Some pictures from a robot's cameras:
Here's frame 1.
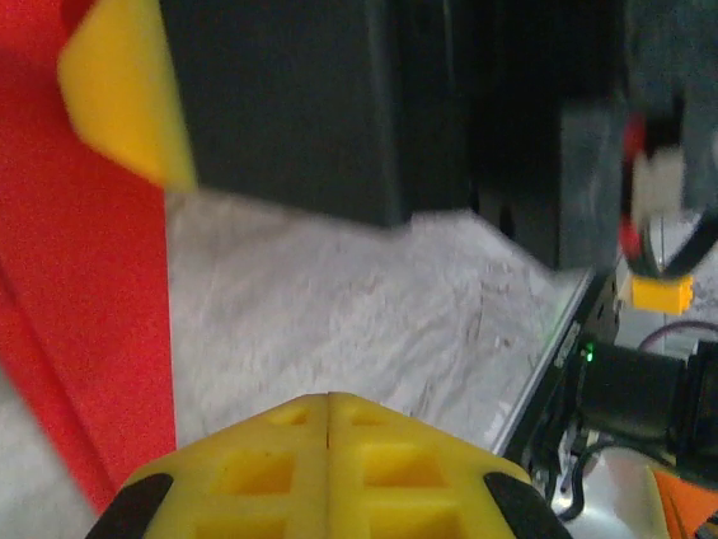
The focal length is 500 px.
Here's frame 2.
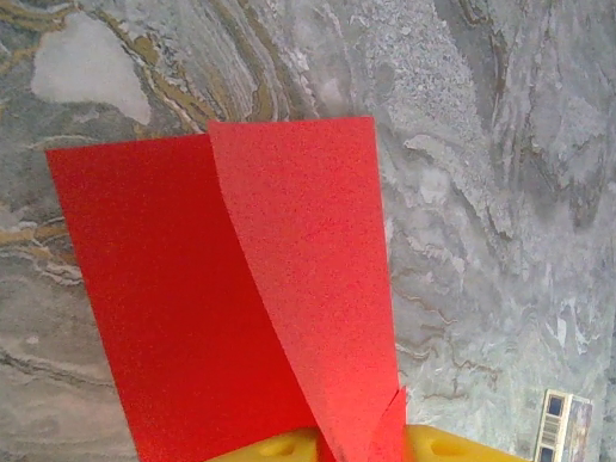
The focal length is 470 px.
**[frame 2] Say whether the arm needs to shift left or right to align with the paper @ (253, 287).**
Left

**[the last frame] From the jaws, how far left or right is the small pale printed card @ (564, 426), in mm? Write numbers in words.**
One hundred forty-eight millimetres right

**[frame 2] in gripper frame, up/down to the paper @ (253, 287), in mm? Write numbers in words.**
Twenty millimetres up

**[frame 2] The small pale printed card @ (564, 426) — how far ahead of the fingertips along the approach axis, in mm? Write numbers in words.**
One hundred ninety millimetres

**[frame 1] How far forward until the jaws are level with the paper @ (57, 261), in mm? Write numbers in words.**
Twenty-three millimetres

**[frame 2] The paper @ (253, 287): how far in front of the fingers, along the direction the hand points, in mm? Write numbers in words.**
Thirty-two millimetres

